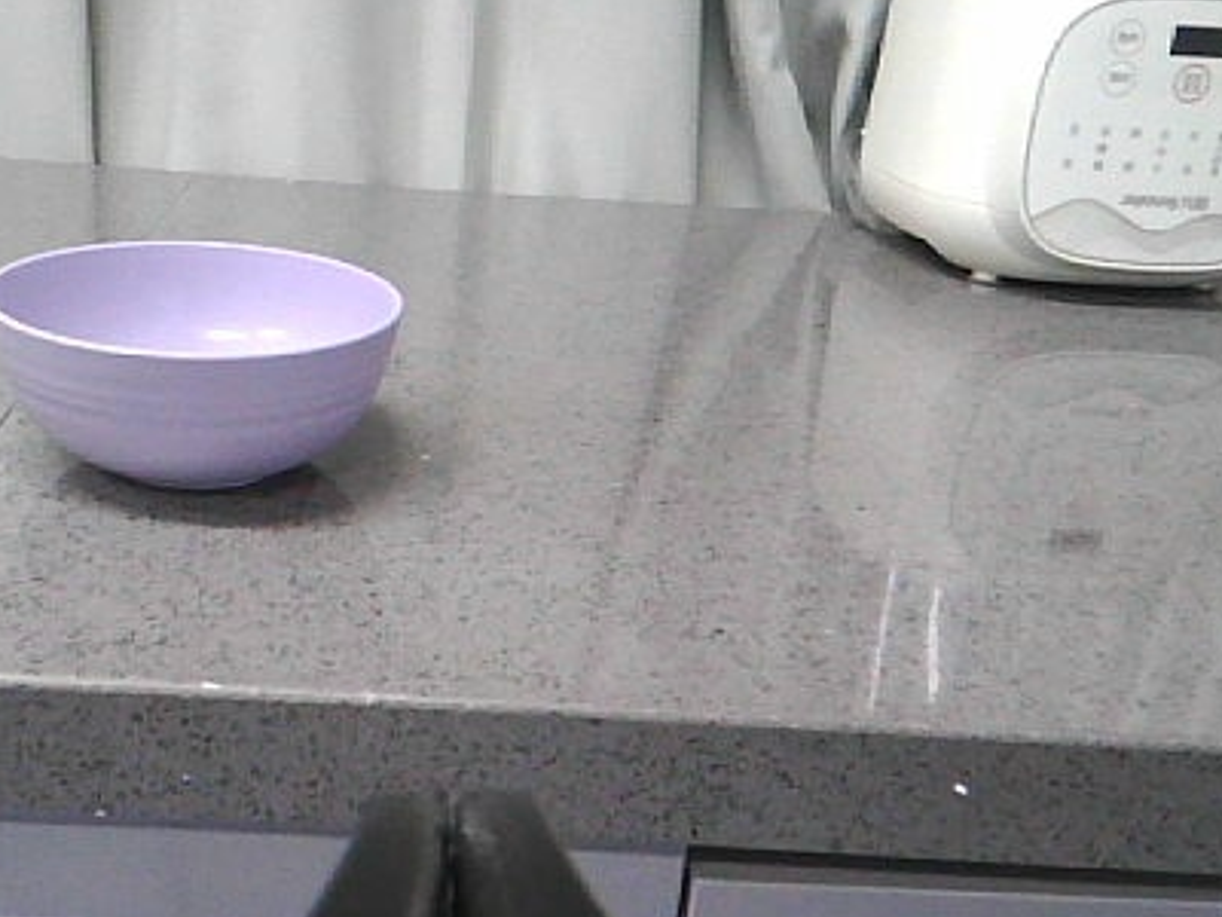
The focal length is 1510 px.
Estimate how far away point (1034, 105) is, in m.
0.736
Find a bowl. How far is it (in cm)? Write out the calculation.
Location: (184, 362)
Edges: (1, 365), (386, 365)
Apparent span = 386 - 1 = 385 px
Actual span ≈ 11.5 cm
Distance from the camera = focal length * actual span / apparent span = 1510 * 11.5 / 385 = 45.1 cm
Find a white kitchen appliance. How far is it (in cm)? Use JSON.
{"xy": [1107, 56], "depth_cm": 72.4}
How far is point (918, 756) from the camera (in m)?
0.383
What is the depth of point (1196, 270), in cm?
77.1
